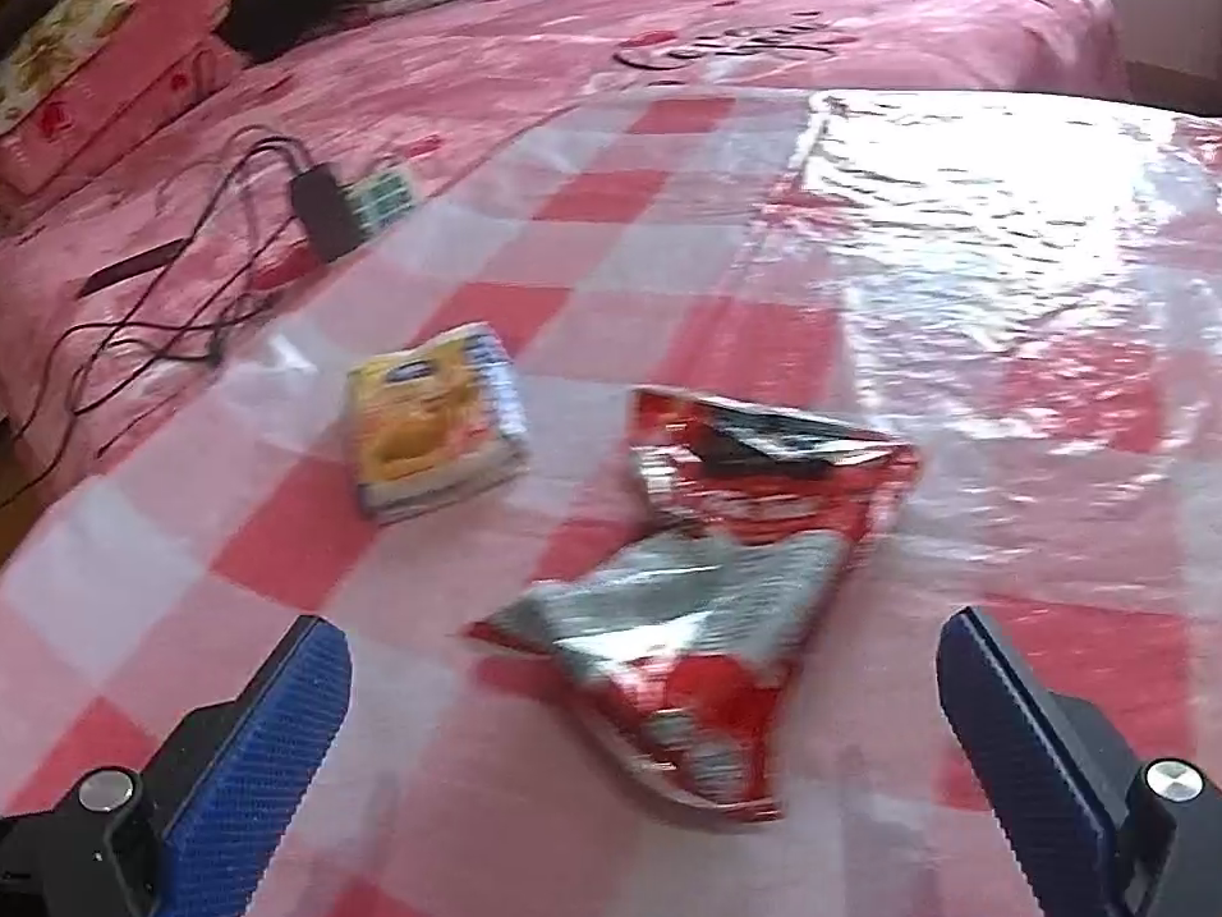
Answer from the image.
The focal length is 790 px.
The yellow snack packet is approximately 5.8 centimeters in width.
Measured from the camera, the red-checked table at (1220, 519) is 17.2 centimeters away.
